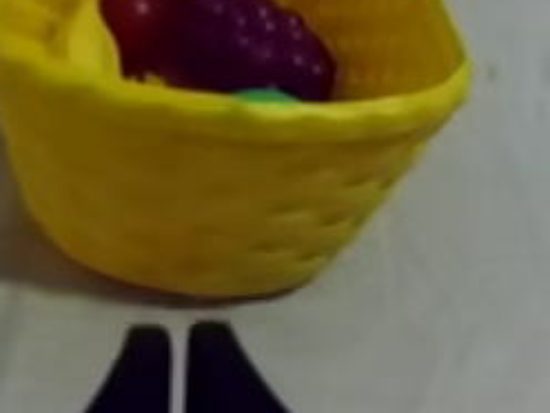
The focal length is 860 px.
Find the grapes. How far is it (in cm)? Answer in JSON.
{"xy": [247, 36], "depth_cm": 42.9}
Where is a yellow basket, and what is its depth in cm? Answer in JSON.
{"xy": [214, 192], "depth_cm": 30.7}
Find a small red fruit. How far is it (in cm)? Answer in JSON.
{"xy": [131, 12], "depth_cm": 45.2}
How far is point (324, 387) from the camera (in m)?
0.337
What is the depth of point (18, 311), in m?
0.348
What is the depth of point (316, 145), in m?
0.292
